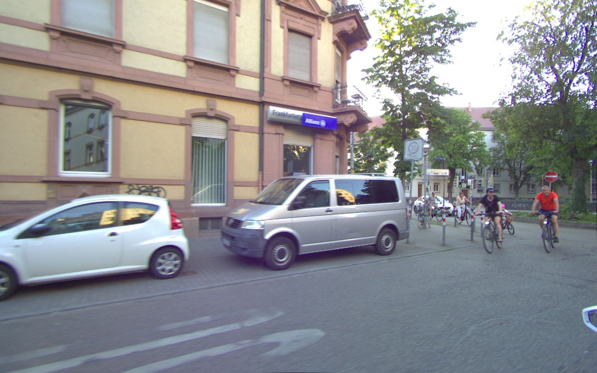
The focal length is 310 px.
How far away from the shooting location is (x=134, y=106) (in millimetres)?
8959

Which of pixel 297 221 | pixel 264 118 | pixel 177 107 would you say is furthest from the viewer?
pixel 264 118

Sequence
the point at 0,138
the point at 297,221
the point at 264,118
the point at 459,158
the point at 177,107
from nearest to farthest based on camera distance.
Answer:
the point at 297,221 → the point at 0,138 → the point at 177,107 → the point at 264,118 → the point at 459,158

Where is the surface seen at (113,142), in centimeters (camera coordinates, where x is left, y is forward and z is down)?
(532, 868, -126)

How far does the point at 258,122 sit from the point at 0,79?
674 centimetres

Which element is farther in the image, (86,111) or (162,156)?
(86,111)

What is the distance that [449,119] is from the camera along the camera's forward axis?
13.2 meters

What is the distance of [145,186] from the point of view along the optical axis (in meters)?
9.13

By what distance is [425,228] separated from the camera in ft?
40.2

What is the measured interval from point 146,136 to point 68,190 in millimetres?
2401

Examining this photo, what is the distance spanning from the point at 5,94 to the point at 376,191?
9.44 m

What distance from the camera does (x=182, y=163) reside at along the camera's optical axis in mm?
9647

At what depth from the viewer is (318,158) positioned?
1217cm

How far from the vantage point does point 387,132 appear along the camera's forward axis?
16.1 meters

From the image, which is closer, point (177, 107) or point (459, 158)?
point (177, 107)

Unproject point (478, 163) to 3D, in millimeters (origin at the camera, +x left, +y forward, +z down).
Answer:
(-27725, 47688, -3859)

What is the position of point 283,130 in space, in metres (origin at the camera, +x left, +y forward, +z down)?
(0.67, 11.60, -2.12)

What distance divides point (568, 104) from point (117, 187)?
70.6 ft

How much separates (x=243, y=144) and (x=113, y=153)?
155 inches

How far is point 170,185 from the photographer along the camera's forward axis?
31.1ft

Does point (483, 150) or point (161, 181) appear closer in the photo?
point (161, 181)

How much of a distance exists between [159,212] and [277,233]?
2228 mm

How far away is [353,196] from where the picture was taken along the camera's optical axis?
340 inches
